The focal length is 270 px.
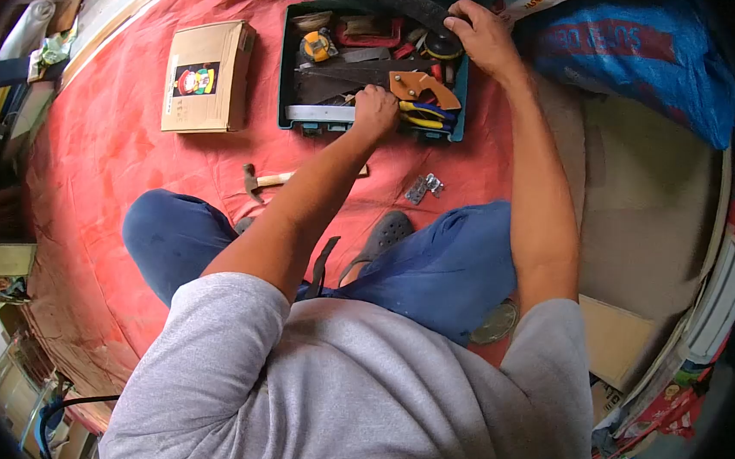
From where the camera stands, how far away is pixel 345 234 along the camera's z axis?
0.695 meters

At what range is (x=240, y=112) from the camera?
53.8 centimetres

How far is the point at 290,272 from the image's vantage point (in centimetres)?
24.2

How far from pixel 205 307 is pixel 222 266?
0.052m

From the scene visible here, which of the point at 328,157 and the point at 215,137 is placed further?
the point at 215,137

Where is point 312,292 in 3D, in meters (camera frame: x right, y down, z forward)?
(-0.089, 0.102, 0.416)

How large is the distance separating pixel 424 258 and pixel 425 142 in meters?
0.331

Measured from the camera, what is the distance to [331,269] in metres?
0.727

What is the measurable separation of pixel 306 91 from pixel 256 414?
0.598 meters

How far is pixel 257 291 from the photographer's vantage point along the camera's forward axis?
0.194 metres

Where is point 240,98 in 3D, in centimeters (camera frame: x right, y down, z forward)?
(-29.9, -31.0, 52.3)

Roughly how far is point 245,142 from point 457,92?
1.719ft

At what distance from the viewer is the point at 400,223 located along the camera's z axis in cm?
65.6

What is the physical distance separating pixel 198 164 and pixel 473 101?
0.727m

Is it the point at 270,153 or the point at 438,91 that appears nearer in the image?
the point at 438,91

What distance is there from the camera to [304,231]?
0.263 meters

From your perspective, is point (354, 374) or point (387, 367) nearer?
point (354, 374)

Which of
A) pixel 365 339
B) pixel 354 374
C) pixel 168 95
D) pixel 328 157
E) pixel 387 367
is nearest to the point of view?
pixel 354 374

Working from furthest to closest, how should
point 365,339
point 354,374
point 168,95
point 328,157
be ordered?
point 168,95, point 328,157, point 365,339, point 354,374

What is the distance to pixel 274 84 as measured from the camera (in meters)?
0.532

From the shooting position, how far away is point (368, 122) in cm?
41.7

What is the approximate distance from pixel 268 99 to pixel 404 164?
366mm

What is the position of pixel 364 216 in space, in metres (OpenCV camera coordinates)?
(-0.008, -0.033, 0.678)
